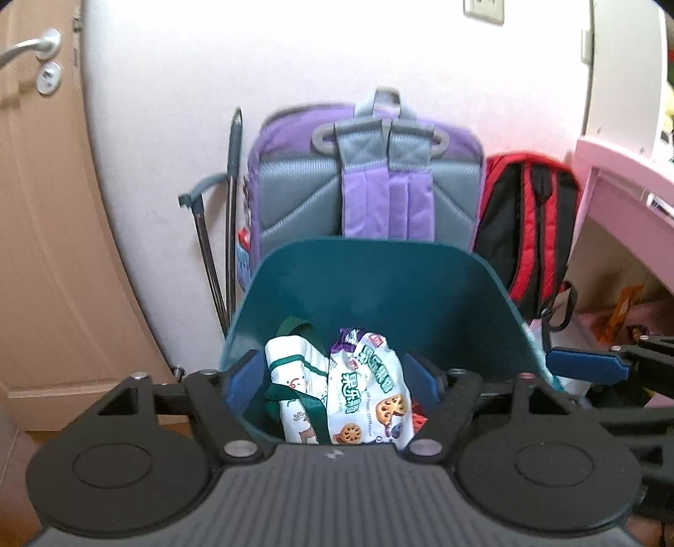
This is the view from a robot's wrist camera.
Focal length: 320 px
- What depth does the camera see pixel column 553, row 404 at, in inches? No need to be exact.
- About 3in.
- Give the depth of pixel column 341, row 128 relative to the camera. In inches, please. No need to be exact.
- That's 11in.
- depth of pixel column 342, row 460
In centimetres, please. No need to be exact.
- 6cm, roughly.
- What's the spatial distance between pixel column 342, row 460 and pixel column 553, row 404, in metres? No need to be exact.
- I'd say 0.06m.
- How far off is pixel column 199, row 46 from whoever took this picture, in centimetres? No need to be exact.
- It's about 36cm away.
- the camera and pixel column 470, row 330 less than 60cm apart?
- Yep.
